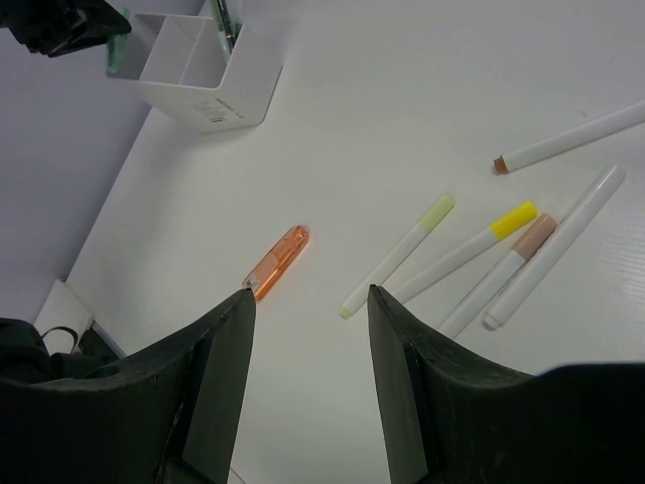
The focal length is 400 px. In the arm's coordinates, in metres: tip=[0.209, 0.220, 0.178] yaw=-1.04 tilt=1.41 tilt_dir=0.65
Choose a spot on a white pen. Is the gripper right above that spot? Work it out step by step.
White pen: at (601, 191)
Where the gripper would land: (454, 364)
Gap right in the image ~ 0.108 m
Gap up in the image ~ 0.086 m
Image right, in the arm's axes = (cos(yaw), sin(yaw)) = (cos(-1.04), sin(-1.04)) = (0.506, -0.862)
Image up, in the arm's axes = (-sin(yaw), cos(yaw)) = (0.862, 0.506)
Move = gap right * image right + gap up * image up = 0.108 * (0.506, -0.862) + 0.086 * (0.862, 0.506) = (0.129, -0.050) m
Target = tip + move = (0.209, 0.220) + (0.129, -0.050) = (0.338, 0.170) m
Distance to move = sqrt(0.129**2 + (-0.050)**2) = 0.138 m
Lined up (within 0.02 m)? 0.138 >= 0.02, so no
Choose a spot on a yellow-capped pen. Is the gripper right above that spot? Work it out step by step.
Yellow-capped pen: at (522, 214)
Where the gripper would land: (454, 364)
Gap right in the image ~ 0.065 m
Gap up in the image ~ 0.086 m
Image right, in the arm's axes = (cos(yaw), sin(yaw)) = (cos(-1.04), sin(-1.04)) = (0.506, -0.862)
Image up, in the arm's axes = (-sin(yaw), cos(yaw)) = (0.862, 0.506)
Move = gap right * image right + gap up * image up = 0.065 * (0.506, -0.862) + 0.086 * (0.862, 0.506) = (0.107, -0.013) m
Target = tip + move = (0.209, 0.220) + (0.107, -0.013) = (0.316, 0.207) m
Distance to move = sqrt(0.107**2 + (-0.013)**2) = 0.108 m
Lined up (within 0.02 m)? 0.108 >= 0.02, so no
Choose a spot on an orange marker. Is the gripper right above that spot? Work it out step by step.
Orange marker: at (265, 274)
Where the gripper would land: (454, 364)
Gap right in the image ~ -0.157 m
Gap up in the image ~ 0.099 m
Image right, in the arm's axes = (cos(yaw), sin(yaw)) = (cos(-1.04), sin(-1.04)) = (0.506, -0.862)
Image up, in the arm's axes = (-sin(yaw), cos(yaw)) = (0.862, 0.506)
Move = gap right * image right + gap up * image up = -0.157 * (0.506, -0.862) + 0.099 * (0.862, 0.506) = (0.006, 0.185) m
Target = tip + move = (0.209, 0.220) + (0.006, 0.185) = (0.215, 0.405) m
Distance to move = sqrt(0.006**2 + 0.185**2) = 0.185 m
Lined up (within 0.02 m)? 0.185 >= 0.02, so no
